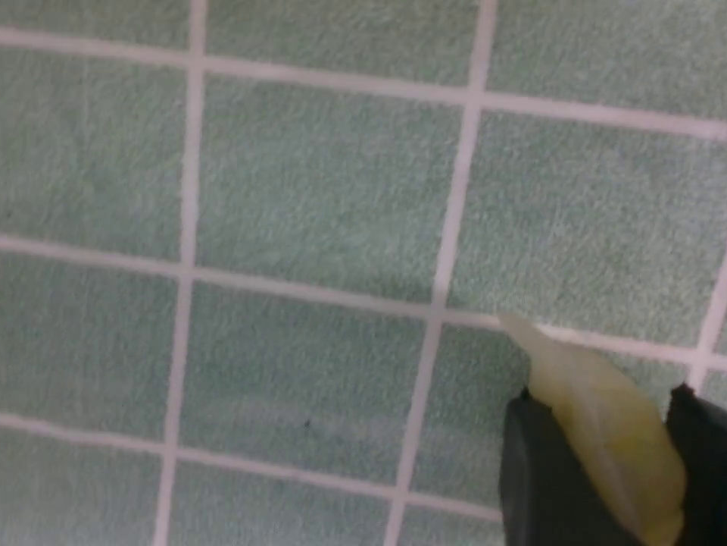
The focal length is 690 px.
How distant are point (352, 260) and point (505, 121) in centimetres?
3.7

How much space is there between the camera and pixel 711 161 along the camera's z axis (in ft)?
0.39

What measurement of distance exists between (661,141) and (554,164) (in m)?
0.02

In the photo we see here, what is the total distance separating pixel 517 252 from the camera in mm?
126

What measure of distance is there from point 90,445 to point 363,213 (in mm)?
76

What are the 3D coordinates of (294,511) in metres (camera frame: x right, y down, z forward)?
(-0.015, 0.050, 0.143)

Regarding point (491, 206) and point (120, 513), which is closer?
point (491, 206)

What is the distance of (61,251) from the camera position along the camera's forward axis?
0.435 feet

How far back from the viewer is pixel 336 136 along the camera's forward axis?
0.404 ft

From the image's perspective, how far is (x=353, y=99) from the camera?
0.12 m

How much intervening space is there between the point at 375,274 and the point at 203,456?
54 mm

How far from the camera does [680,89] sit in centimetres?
11.7

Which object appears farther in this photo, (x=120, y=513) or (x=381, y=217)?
(x=120, y=513)

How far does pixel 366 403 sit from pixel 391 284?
0.082 feet

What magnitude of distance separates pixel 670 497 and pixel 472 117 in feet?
0.22

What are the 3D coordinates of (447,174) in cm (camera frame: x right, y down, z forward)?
(1.5, -1.7, 12.4)

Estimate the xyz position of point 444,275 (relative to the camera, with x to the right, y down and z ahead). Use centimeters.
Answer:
(1.5, 0.1, 12.8)

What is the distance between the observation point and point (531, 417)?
10.3 cm

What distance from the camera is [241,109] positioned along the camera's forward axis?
0.404 ft

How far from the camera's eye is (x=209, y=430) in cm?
14.0
